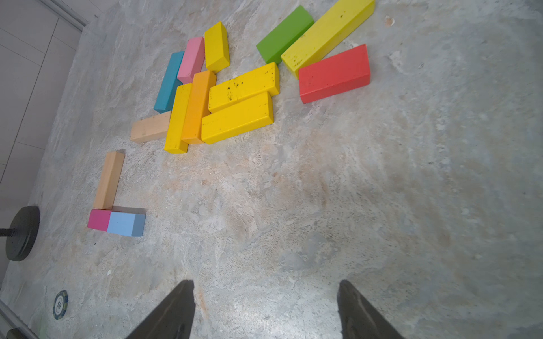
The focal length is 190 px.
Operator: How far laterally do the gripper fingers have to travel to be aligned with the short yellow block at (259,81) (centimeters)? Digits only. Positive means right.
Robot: -0.7
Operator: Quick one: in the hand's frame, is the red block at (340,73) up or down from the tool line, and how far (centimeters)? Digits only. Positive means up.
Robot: 9.1
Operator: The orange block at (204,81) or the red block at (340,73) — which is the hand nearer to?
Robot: red block
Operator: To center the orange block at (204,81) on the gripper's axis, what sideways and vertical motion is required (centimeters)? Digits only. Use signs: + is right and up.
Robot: (-8.0, 8.3)
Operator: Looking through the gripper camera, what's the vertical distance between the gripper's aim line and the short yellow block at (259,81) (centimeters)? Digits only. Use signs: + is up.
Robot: 8.4
